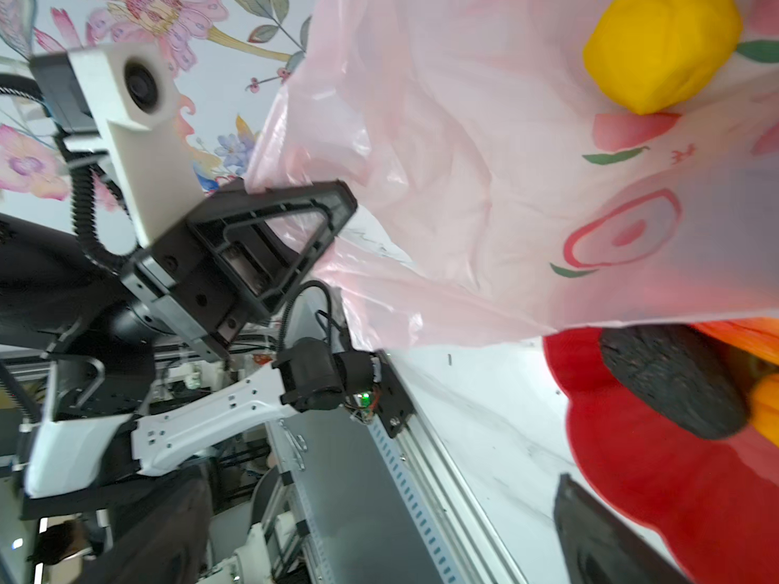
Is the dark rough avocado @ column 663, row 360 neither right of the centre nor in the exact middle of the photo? No
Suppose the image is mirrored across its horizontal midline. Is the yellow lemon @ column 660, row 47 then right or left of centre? Right
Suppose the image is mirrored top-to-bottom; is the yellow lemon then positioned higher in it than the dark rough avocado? No
